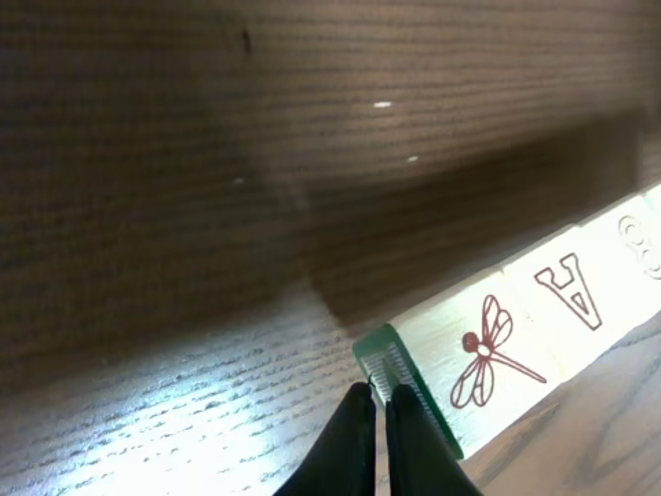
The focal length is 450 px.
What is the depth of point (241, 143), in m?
0.10
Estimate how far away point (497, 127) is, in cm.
14.7
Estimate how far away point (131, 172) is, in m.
0.09
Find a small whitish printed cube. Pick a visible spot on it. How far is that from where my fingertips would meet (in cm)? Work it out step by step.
Where the fingertips would meet: pixel (377, 407), depth ~ 9.5 cm
Small whitish printed cube: pixel (486, 367), depth ~ 9.7 cm
Ahead = object depth - fingertip depth = 9.7 - 9.5 = 0.2 cm
Right of the fingertips ~ 2.4 cm
Down from the fingertips ~ -0.8 cm
Total distance = sqrt(ahead**2 + right**2 + down**2) = sqrt(0.2**2 + 2.4**2 + (-0.8)**2) = 2.5 cm
